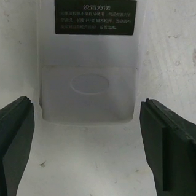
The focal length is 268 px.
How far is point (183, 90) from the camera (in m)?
0.167
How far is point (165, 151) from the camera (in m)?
0.104
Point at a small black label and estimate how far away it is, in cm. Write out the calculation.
Position in the image: (95, 16)
Opposite edges: (54, 16), (134, 17)
Size in the image = sqrt((134 - 54)^2 + (17 - 16)^2) = 80 px
Physical size: about 3.7 cm
Distance from the camera = focal length * physical size / size in the image = 268 * 3.7 / 80 = 12.4 cm
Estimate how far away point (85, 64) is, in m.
0.134
